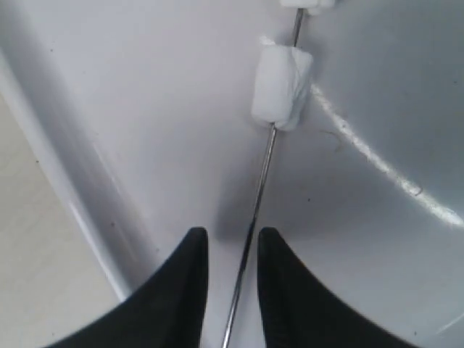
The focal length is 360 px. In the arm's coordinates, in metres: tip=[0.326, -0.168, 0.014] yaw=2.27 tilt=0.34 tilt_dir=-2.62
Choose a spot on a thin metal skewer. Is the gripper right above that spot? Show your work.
Thin metal skewer: at (272, 132)
Where the gripper would land: (232, 239)
Offset right in the picture ≈ 0.015 m
Offset up in the picture ≈ 0.041 m
Picture right, in the arm's axes = (cos(yaw), sin(yaw)) = (cos(2.27), sin(2.27)) = (-0.644, 0.765)
Picture up, in the arm's axes = (-sin(yaw), cos(yaw)) = (-0.765, -0.644)
Move = offset right × picture right + offset up × picture up = 0.015 × (-0.644, 0.765) + 0.041 × (-0.765, -0.644) = (-0.041, -0.015) m
Target = tip + move = (0.326, -0.168) + (-0.041, -0.015) = (0.285, -0.183) m
Distance to move = √((-0.041)² + (-0.015)²) = 0.044 m
Lined up (within 0.02 m)? 0.044 ≥ 0.02, so no
